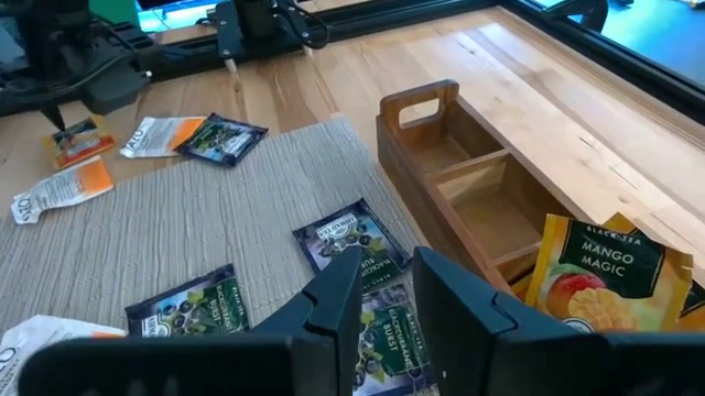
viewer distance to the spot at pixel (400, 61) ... 46 centimetres
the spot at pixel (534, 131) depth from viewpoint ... 35 centimetres
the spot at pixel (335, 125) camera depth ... 38 centimetres
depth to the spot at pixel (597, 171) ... 30 centimetres
